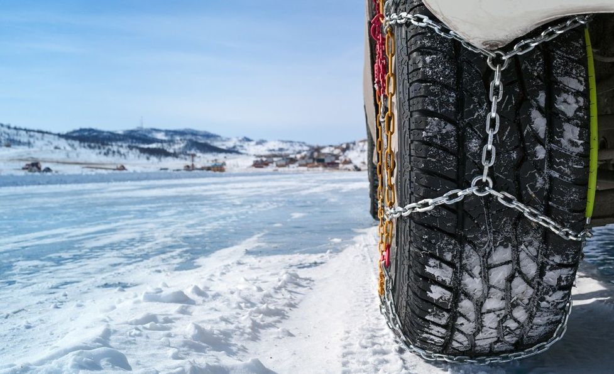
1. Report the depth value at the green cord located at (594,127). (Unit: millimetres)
650
